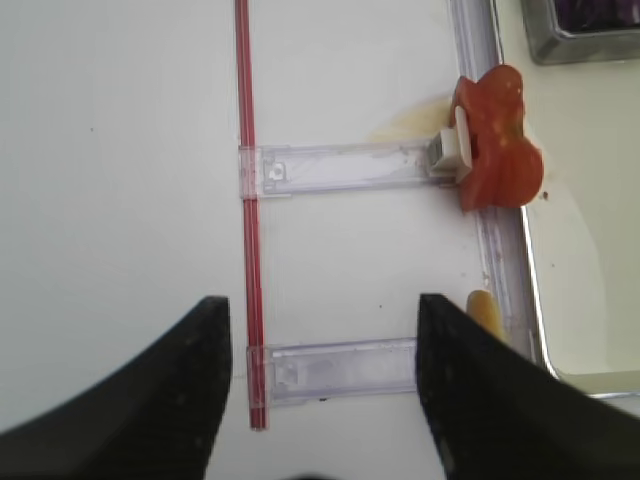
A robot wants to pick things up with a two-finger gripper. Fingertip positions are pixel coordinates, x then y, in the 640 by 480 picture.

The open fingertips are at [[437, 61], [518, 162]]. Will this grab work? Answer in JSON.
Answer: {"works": false, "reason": "finger_hits_object"}

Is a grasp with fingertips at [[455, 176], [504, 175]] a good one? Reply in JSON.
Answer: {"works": false, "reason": "too_narrow"}

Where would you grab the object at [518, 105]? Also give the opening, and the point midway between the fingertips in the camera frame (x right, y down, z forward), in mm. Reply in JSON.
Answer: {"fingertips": [[408, 168], [542, 140]], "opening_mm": 90, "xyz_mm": [102, -41, 324]}

